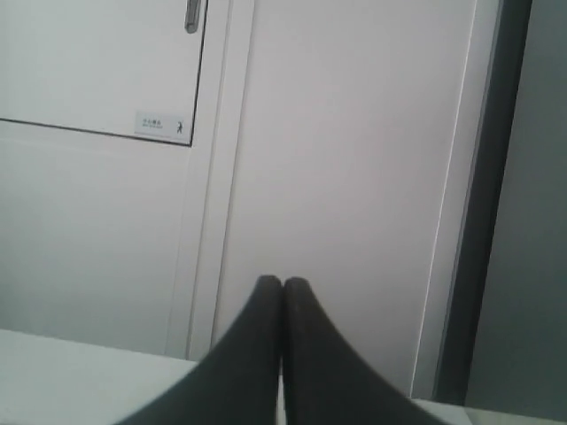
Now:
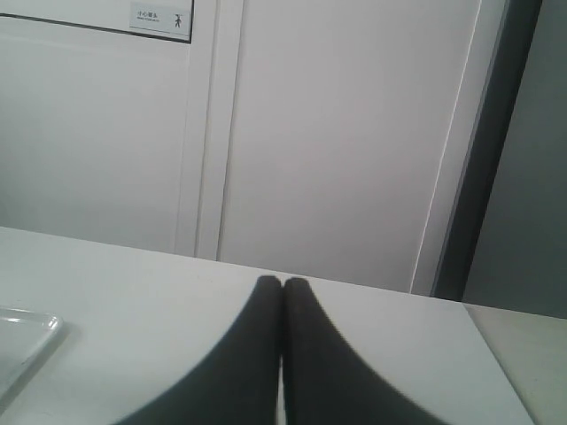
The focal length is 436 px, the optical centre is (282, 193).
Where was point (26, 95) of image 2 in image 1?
[29, 195]
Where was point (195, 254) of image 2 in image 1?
[187, 354]
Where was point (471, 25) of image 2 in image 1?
[450, 130]
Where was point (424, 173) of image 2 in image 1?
[417, 268]
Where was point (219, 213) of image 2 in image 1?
[213, 310]
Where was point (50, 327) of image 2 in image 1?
out of view
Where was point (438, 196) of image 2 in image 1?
[432, 290]
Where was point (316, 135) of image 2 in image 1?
[310, 231]
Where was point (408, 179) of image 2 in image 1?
[402, 273]
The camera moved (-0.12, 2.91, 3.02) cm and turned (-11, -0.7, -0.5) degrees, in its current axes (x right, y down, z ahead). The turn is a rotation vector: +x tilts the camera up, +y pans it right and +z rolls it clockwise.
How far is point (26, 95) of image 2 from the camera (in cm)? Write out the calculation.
In image 1: (29, 195)
Lens distortion: small
Without the rotation = (29, 195) rotated by (11, 0.7, 0.5) degrees = (32, 108)
Shift in y = 108 - 95 = 13 px
Pixels from centre = 108 - 193 = -85 px
Depth = (focal length × move down - pixels from centre × move ahead) / shift = (436 × 2.91 - (-85) × 3.02) / 13 = (1268.76 - (-256.7)) / 13 = 1525.46 / 13 = 117.3 cm
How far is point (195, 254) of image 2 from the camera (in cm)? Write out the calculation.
In image 1: (187, 354)
Lens distortion: small
Without the rotation = (187, 354) rotated by (11, 0.7, 0.5) degrees = (196, 263)
Shift in y = 263 - 254 = 9 px, too small to triangulate
Depth ≈ 127.4 cm
